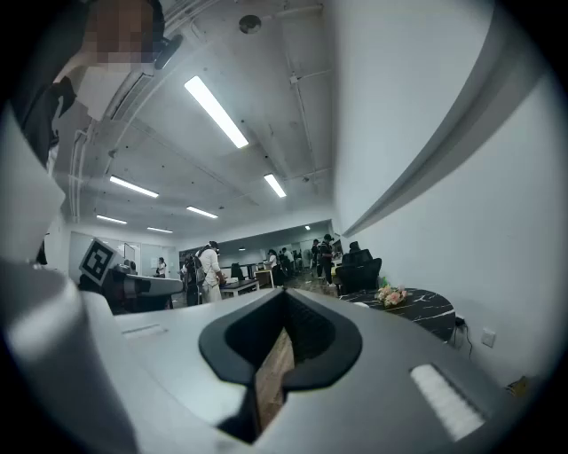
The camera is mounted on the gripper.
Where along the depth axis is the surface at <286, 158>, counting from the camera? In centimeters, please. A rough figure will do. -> 297 cm
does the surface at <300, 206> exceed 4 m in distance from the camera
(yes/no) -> yes
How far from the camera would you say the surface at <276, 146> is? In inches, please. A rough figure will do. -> 103 in
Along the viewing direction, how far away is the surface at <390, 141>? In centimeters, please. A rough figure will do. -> 76 cm
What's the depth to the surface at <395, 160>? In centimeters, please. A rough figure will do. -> 79 cm
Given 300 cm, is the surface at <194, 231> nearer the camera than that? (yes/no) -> no
